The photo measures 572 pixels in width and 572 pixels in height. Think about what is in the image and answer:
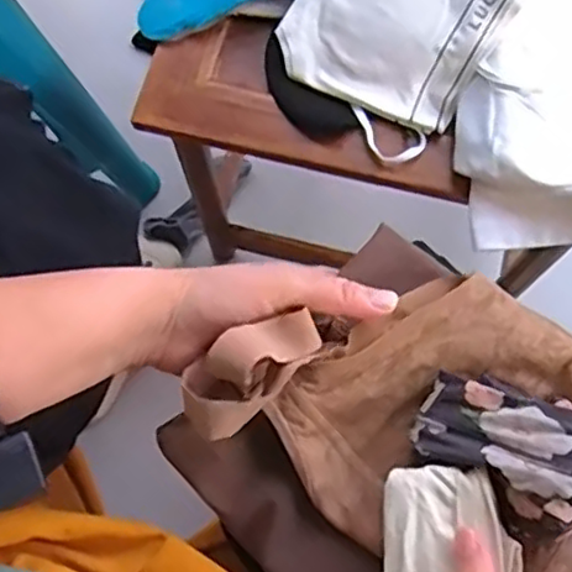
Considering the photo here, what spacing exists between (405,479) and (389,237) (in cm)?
15.3

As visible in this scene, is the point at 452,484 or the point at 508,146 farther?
the point at 508,146

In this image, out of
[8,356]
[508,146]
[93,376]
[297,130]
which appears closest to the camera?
[8,356]

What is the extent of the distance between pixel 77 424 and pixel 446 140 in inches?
15.48

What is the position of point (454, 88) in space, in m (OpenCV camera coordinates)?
(0.144, -0.169, 0.655)

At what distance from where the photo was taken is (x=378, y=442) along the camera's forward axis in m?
0.431

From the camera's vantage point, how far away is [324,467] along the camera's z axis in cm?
42.1

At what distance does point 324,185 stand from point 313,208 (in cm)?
3.5

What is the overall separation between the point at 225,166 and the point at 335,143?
330mm

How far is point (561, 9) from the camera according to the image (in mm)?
655

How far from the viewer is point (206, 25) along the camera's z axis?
0.692 m

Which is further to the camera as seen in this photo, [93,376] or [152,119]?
[152,119]

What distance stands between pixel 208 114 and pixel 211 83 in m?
0.033

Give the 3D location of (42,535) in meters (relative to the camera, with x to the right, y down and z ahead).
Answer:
(-0.138, 0.141, 0.434)

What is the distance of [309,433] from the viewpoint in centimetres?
41.9

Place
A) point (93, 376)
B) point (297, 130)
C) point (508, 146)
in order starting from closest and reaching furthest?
point (93, 376) → point (508, 146) → point (297, 130)

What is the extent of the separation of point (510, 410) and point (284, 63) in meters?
0.394

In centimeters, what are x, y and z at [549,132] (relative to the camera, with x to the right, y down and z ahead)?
(21.2, -12.4, 61.8)

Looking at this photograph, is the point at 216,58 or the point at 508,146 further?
the point at 216,58

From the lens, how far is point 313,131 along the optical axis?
2.205ft

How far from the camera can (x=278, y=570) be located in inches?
16.67

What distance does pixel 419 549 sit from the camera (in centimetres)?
37.8

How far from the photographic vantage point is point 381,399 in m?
0.428
